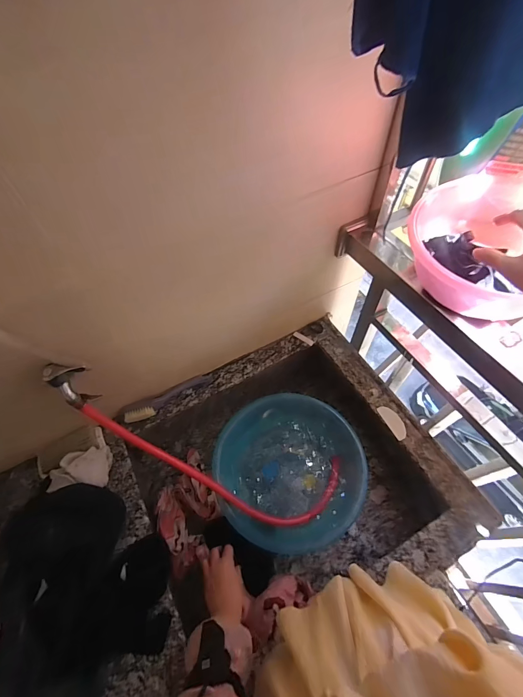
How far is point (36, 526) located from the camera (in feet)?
1.832

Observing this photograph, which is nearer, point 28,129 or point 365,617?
point 365,617

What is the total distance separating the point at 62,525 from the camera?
1.834 ft

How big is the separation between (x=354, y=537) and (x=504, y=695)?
23.80 inches

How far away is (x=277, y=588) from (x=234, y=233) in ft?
2.511

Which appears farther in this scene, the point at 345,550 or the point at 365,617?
the point at 345,550

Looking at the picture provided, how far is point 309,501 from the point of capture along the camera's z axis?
77.3 cm

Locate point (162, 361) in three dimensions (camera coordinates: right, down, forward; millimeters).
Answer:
(-238, 32, 774)

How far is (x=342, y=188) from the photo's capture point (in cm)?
64.1

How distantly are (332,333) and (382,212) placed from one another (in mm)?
341

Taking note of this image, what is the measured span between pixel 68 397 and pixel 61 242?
28.4 cm

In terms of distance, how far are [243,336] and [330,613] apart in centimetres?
58.6

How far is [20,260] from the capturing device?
552 millimetres

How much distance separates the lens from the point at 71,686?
19.36 inches

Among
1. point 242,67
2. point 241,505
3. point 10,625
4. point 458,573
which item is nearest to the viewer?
point 10,625

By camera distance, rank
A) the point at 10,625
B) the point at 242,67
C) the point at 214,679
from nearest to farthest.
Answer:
the point at 214,679
the point at 10,625
the point at 242,67

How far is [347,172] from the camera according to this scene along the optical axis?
2.022 feet

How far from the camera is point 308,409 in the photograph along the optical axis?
0.859m

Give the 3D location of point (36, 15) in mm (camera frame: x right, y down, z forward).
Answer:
(-318, -471, 456)

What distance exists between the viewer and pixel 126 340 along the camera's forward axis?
28.33 inches

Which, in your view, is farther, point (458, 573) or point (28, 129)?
point (458, 573)

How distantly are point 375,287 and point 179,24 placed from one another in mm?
554

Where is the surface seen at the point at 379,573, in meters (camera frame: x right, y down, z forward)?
(0.214, 0.407, 0.582)
